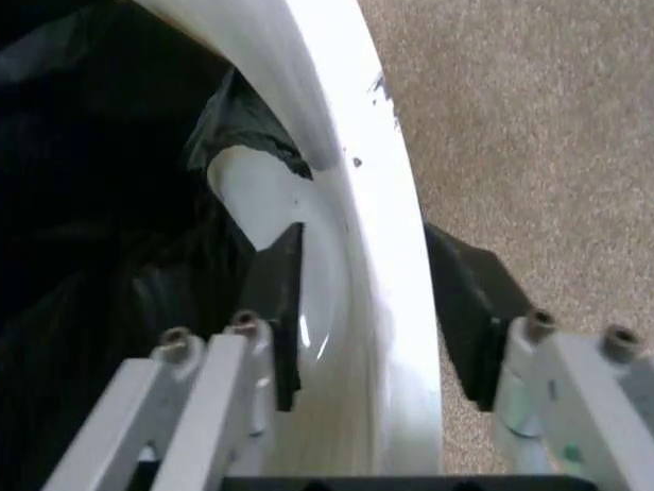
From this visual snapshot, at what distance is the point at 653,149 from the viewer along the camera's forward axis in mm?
280

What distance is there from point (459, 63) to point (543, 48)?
0.223ft

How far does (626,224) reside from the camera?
285 millimetres

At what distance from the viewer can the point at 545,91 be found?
11.51 inches

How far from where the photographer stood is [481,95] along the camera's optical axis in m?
0.301

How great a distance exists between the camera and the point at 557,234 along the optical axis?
294 mm

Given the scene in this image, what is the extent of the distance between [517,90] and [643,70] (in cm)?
9.3

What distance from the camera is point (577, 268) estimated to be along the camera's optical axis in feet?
0.959

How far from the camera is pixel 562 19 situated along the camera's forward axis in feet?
0.940

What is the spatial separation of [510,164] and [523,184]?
1.7cm

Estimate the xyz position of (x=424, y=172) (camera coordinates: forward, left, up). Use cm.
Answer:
(31.1, -8.7, 4.9)

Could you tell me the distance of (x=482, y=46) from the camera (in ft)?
0.981

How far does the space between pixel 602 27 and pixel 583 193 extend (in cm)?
10.2

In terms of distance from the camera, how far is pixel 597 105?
285 millimetres

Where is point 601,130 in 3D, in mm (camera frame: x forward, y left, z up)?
(286, -227, 72)

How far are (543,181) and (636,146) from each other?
0.237 feet

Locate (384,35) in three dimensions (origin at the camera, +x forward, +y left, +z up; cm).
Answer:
(31.3, -5.2, 14.3)

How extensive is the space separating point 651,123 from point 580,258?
96mm
